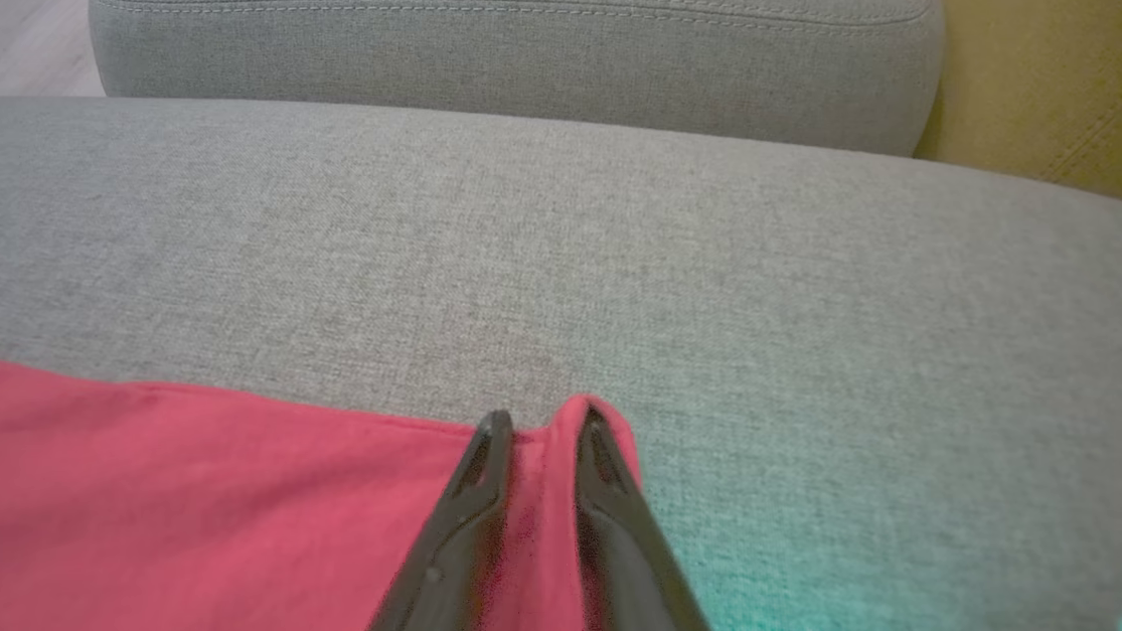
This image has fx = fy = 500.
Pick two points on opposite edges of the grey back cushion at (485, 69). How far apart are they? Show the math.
True size ≈ 51.9 cm
Endpoints: (99, 69), (941, 69)
Size in pixels = 941 − 99 = 842 px
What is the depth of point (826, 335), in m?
0.12
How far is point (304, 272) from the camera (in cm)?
12.7
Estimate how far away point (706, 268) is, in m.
0.13
